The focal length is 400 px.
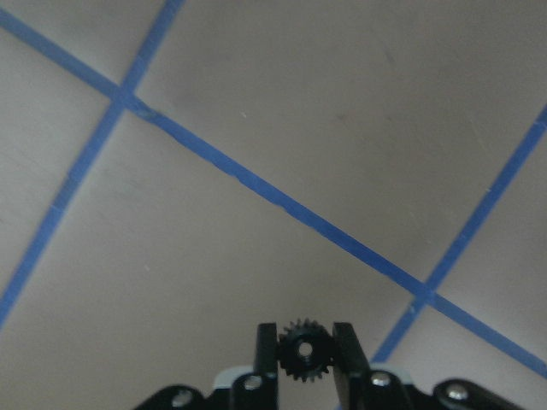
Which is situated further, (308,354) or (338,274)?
(338,274)

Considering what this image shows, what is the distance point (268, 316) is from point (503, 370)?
175mm

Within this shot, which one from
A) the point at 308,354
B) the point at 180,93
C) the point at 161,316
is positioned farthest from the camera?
the point at 161,316

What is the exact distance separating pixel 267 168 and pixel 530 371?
24.0cm

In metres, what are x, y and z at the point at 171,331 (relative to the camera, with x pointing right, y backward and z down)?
(-0.072, -0.276, 0.088)

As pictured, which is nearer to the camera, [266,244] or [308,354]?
[308,354]

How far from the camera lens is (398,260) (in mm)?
272

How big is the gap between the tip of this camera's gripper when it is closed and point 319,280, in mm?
114

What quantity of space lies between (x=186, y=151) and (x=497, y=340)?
0.254 meters

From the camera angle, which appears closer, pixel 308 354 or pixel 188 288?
pixel 308 354

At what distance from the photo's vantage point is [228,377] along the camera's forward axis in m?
0.115

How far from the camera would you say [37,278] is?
0.268m

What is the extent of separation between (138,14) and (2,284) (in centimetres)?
20.0

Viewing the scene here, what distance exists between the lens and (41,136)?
10.05 inches

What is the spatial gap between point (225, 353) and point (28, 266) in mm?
146

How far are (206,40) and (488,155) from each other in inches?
7.80

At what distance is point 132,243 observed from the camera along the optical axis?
10.48 inches

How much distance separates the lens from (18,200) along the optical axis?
0.855ft

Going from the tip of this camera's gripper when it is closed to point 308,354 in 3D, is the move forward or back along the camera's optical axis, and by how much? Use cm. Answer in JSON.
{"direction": "back", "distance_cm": 1.9}

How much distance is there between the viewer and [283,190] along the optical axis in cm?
26.4

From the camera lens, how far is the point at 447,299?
0.277 m

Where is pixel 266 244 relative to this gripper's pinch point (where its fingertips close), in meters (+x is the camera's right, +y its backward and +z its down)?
(-0.018, -0.108, -0.031)

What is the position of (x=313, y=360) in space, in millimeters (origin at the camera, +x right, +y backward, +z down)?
(13, -136, 53)

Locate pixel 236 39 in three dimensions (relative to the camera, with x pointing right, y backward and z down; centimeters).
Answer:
(-2.4, -25.0, -10.4)

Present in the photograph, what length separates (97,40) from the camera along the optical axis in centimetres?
24.8

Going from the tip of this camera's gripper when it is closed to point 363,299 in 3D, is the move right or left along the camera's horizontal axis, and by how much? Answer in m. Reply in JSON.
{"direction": "right", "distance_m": 0.049}

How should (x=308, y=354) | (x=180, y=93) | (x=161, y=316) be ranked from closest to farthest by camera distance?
(x=308, y=354), (x=180, y=93), (x=161, y=316)
